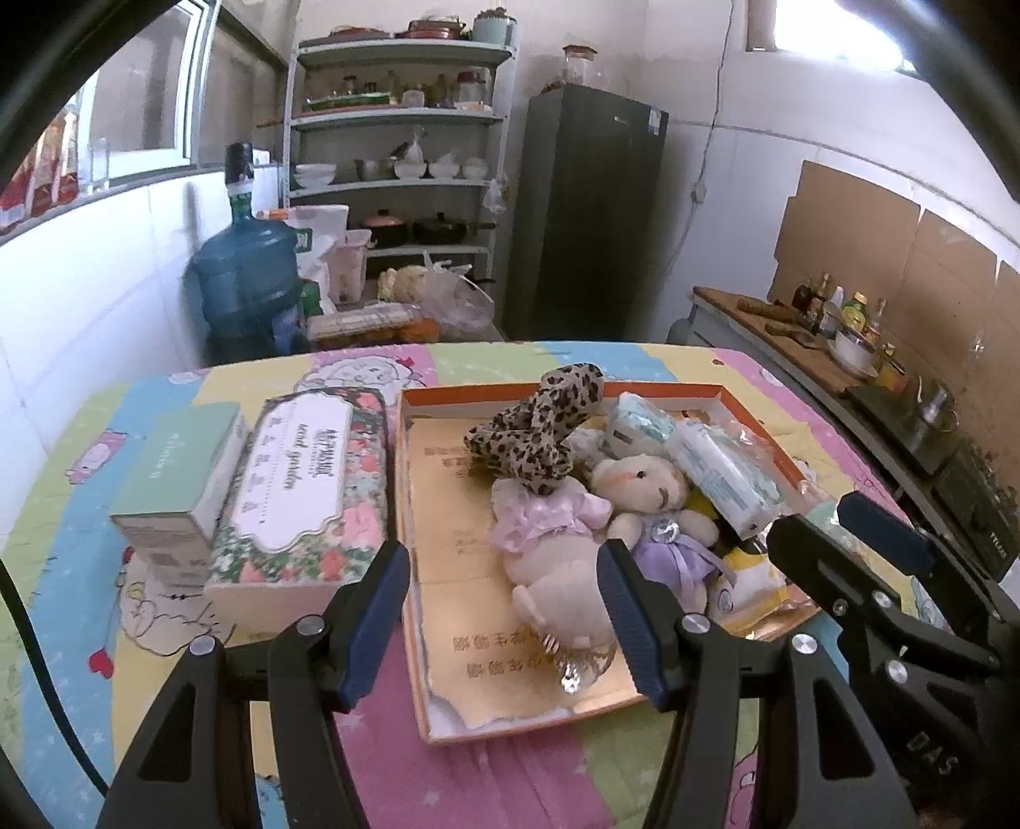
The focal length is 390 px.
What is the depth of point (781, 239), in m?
1.111
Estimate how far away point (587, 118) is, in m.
1.226
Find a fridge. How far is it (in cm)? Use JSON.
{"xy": [593, 145], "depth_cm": 131.9}
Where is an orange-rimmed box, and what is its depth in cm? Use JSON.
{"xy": [483, 678], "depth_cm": 15.8}
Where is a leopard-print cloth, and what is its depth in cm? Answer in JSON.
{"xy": [522, 441], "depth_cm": 21.8}
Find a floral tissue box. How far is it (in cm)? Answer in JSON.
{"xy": [303, 525], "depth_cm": 14.8}
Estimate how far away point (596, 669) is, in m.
0.148
